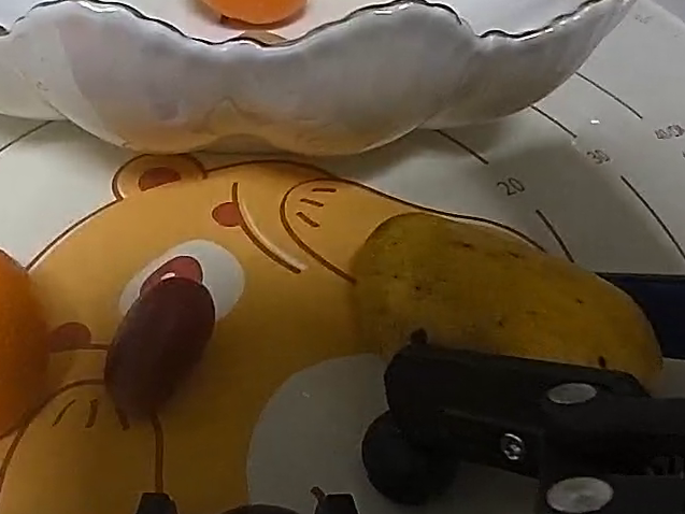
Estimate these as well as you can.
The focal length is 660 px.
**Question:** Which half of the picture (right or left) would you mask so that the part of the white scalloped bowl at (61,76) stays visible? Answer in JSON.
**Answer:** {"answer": "right"}

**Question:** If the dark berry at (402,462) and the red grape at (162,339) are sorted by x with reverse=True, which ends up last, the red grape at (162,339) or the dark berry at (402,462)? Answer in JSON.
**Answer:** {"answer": "the red grape"}

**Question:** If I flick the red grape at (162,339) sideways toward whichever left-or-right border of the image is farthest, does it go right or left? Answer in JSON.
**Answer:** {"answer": "right"}

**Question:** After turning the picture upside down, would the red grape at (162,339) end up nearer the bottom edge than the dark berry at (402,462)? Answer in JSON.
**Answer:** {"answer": "yes"}

